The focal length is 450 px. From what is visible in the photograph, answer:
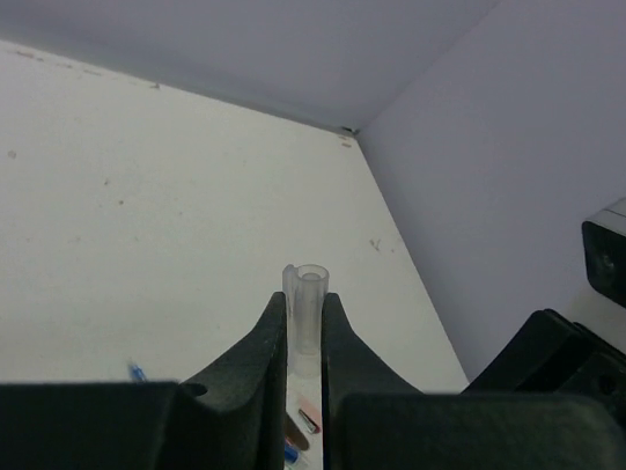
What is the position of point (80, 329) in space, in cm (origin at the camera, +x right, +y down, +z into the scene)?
(-21.0, 8.5, 40.9)

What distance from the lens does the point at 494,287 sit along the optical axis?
79.2cm

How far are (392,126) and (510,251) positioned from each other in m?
0.365

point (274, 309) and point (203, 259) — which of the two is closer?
point (274, 309)

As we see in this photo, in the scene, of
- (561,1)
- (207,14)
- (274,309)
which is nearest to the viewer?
(274,309)

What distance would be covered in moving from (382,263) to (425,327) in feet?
0.433

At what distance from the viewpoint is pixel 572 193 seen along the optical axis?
712 millimetres

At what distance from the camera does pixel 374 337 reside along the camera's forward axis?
2.183ft

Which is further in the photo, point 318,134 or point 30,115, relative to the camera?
point 318,134

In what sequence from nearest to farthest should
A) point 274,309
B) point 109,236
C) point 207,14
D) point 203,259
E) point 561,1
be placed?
point 274,309
point 109,236
point 203,259
point 207,14
point 561,1

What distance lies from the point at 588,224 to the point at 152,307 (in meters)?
0.403

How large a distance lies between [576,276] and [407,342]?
29.0 cm

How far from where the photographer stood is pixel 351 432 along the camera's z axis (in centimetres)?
3.4

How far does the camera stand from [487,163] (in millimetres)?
813

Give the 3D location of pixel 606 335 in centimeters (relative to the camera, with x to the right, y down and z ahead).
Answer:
(13.0, 4.4, 19.2)

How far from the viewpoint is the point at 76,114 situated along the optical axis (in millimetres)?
532

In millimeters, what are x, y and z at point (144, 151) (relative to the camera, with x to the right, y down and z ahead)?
(-208, -103, 568)

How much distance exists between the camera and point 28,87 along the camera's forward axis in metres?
0.508

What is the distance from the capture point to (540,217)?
743 millimetres

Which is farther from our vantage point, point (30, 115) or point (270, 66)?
point (270, 66)

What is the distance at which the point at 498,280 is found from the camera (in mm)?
788

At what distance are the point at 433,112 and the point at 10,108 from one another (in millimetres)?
700

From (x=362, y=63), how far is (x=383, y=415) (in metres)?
0.856
